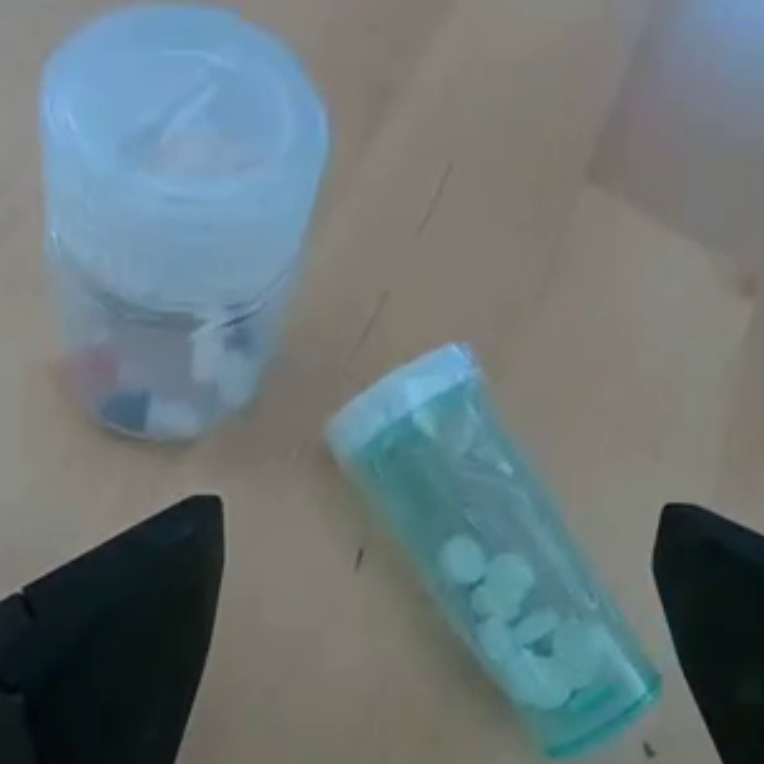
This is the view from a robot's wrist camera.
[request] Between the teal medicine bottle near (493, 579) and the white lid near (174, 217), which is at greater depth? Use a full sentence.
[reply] In this photo, of the teal medicine bottle near (493, 579) and the white lid near (174, 217), the more distant one is the teal medicine bottle.
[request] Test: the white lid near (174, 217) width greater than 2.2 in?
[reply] No.
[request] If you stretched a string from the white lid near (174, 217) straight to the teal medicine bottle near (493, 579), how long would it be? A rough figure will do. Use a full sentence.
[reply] Measured point to point, the white lid near (174, 217) and the teal medicine bottle near (493, 579) are 8 cm apart.
